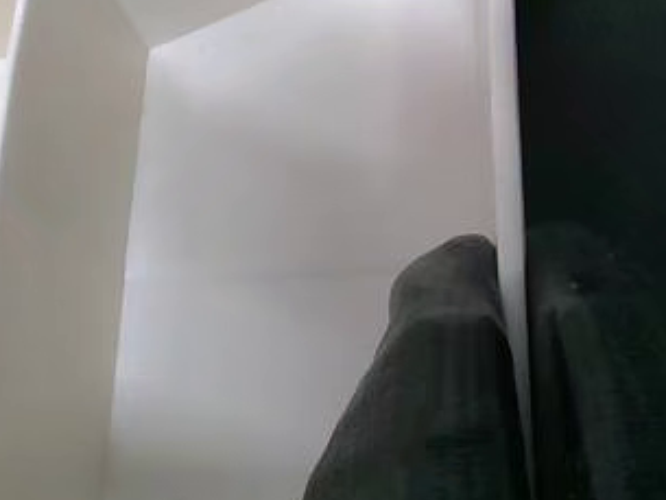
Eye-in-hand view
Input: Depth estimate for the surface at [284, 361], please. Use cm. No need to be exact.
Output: 14
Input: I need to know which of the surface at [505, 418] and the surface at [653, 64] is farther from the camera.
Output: surface at [653, 64]
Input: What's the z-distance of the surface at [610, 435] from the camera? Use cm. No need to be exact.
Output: 6
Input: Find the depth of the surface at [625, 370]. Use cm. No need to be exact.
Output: 6
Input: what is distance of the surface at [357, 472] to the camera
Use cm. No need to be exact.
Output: 6
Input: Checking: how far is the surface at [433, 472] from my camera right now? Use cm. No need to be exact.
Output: 6
